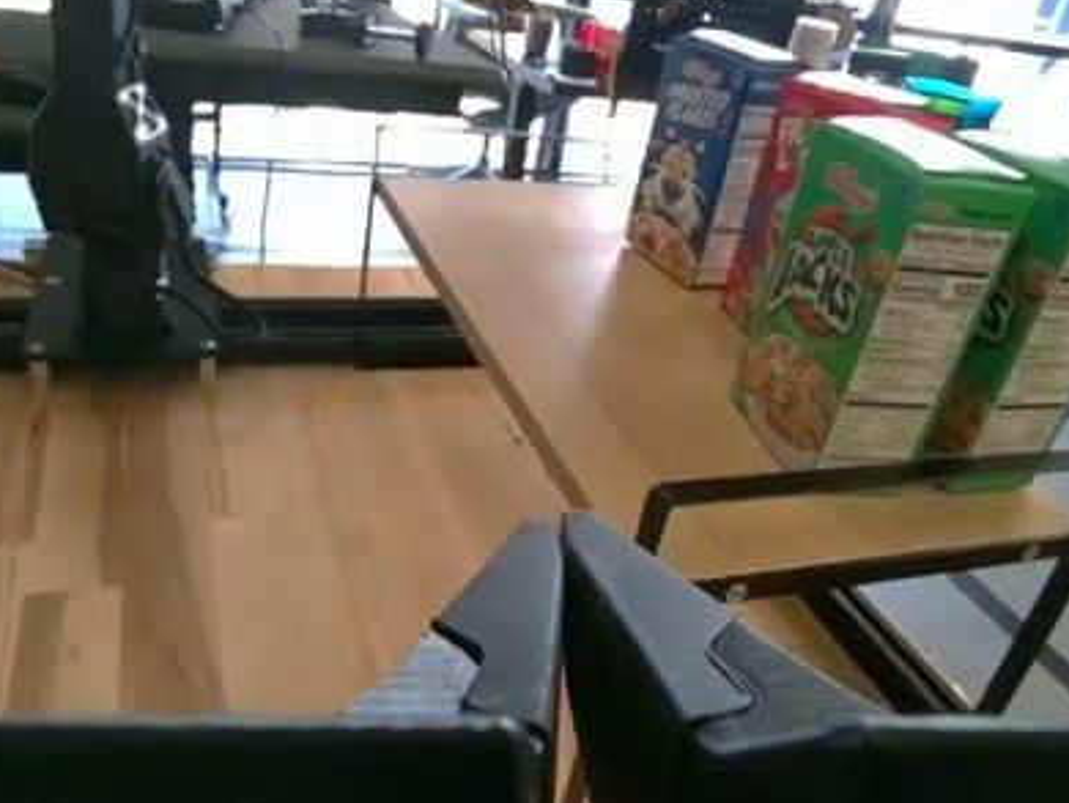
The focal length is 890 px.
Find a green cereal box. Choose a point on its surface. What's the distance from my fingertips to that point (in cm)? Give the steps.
Where the fingertips would meet: pixel (567, 542), depth: about 10.9 cm
Green cereal box: pixel (911, 209), depth: about 27.6 cm
Forward = object depth - fingertip depth = 27.6 - 10.9 = 16.7 cm
Right of the fingertips: about 12.3 cm
Down from the fingertips: about -7.5 cm
Straight-line distance = sqrt(forward^2 + right^2 + down^2) = sqrt(16.7^2 + 12.3^2 + (-7.5)^2) = 22.1 cm
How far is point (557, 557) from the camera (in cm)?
8.9
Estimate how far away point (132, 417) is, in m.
0.567
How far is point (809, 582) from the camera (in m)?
0.295
